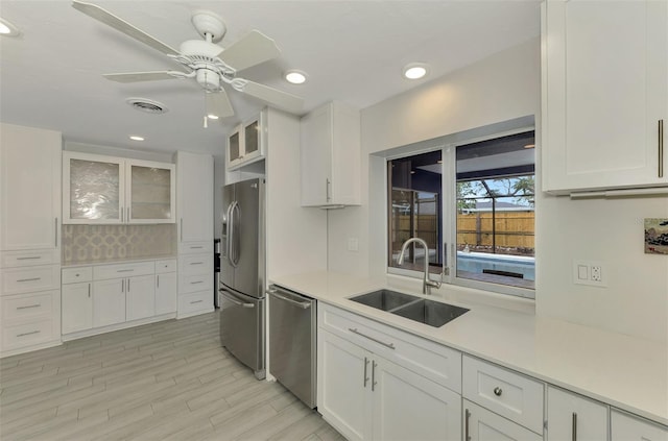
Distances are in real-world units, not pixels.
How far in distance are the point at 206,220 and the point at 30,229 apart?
5.78 ft

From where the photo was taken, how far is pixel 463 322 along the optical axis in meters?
1.41

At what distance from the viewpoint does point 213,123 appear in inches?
113

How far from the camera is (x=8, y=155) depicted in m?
2.81

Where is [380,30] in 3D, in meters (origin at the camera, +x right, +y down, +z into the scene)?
(0.24, -1.00, 1.45)

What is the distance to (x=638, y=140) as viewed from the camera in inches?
39.0

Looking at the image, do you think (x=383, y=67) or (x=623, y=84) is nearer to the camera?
(x=623, y=84)

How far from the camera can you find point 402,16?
52.9 inches

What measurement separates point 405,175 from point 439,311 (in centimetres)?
122

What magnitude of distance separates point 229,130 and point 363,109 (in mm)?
1562

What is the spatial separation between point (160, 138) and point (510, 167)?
3675 millimetres

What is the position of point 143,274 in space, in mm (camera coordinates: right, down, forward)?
(-2523, 719, 3654)

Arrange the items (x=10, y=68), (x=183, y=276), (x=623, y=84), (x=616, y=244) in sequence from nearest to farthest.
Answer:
(x=623, y=84), (x=616, y=244), (x=10, y=68), (x=183, y=276)

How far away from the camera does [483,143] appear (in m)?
1.94

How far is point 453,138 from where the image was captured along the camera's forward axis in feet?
6.42

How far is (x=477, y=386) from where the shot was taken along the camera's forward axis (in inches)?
43.9

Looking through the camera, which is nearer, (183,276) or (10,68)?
(10,68)

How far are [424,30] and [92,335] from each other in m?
4.55

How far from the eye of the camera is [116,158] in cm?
353

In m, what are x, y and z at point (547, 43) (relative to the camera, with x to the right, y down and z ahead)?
(0.92, -0.77, 1.19)

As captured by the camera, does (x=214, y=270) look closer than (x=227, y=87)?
No

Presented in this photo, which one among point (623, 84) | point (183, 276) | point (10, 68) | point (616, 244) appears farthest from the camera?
point (183, 276)

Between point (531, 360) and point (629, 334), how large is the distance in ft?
2.09
